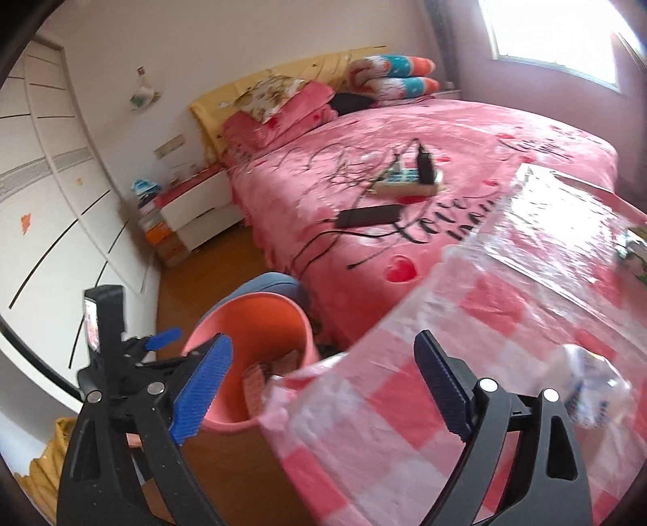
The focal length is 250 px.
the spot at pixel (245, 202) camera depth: 112 cm
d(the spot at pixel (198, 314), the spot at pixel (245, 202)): 64 cm
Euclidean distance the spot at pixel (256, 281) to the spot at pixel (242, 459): 68 cm
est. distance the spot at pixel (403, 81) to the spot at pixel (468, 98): 118 cm
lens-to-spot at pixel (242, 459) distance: 64 cm
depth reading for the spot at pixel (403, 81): 147 cm
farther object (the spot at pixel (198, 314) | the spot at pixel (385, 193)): the spot at pixel (198, 314)
